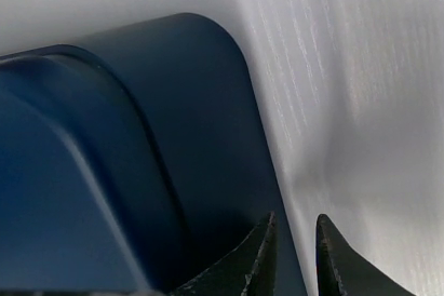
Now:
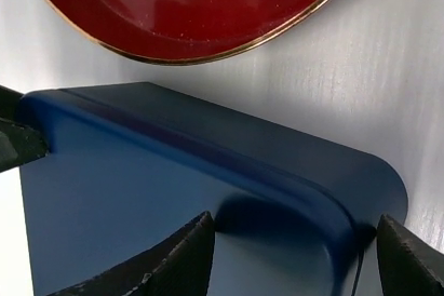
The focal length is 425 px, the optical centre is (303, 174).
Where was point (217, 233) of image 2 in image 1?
moved
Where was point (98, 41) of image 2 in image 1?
out of view
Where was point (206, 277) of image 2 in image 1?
on the gripper
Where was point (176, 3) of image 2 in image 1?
out of view
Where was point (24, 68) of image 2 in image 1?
out of view
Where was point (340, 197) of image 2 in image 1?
moved
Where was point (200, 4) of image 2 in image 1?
out of view
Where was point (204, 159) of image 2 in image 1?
out of view
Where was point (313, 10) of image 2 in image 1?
out of view
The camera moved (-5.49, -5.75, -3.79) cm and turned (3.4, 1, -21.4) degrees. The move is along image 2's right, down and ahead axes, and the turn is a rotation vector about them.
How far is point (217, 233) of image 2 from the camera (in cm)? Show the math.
Same point in image 1: it moved, so can't triangulate
Depth by eye ≈ 15.5 cm
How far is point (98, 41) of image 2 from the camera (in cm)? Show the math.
Same point in image 1: out of view, so can't triangulate
Depth by eye ≈ 22.0 cm
